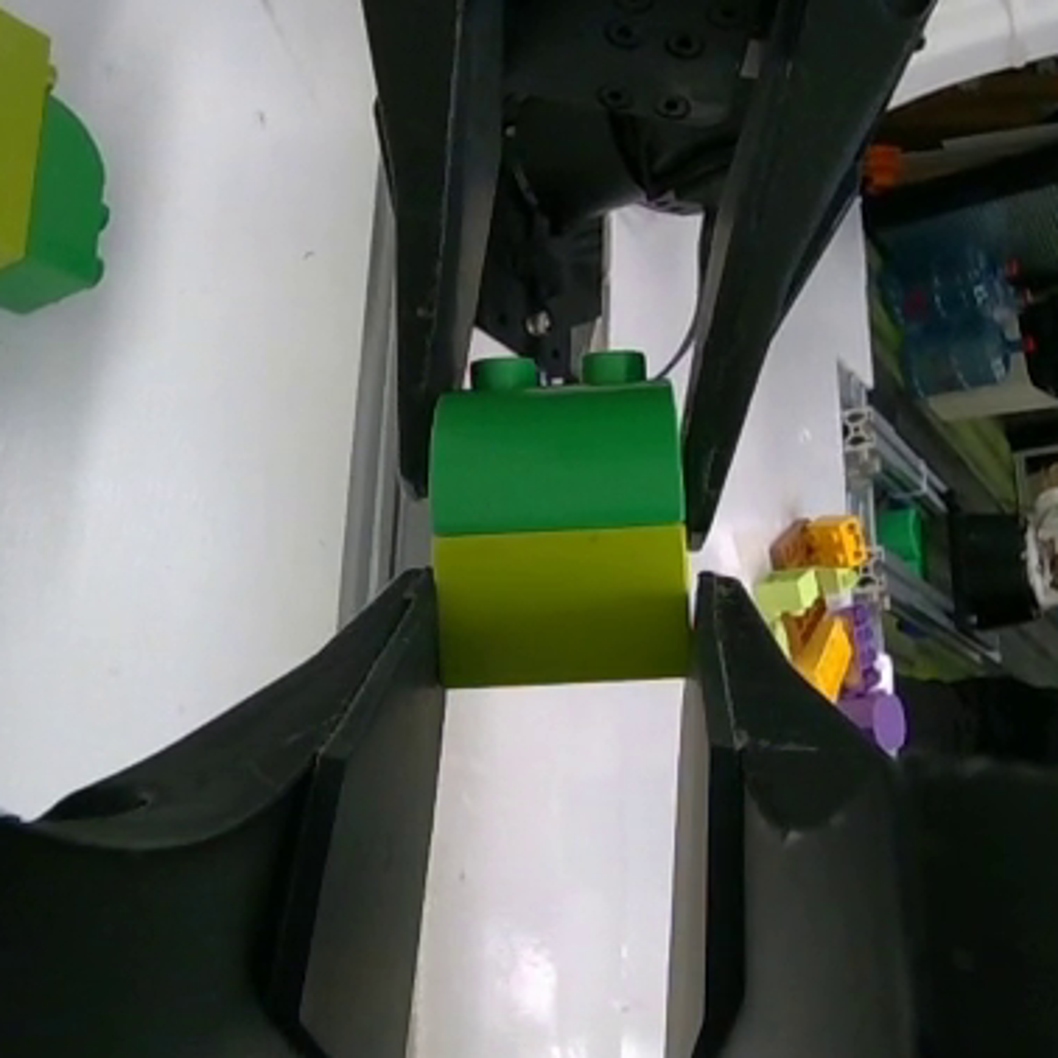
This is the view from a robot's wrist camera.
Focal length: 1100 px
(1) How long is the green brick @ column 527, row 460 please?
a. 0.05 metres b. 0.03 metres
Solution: b
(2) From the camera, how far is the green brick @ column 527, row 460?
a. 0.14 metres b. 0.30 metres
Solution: a
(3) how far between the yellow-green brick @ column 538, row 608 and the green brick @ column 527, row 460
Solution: 0.02 metres
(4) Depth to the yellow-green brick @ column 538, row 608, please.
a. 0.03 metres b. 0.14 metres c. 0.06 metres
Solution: b
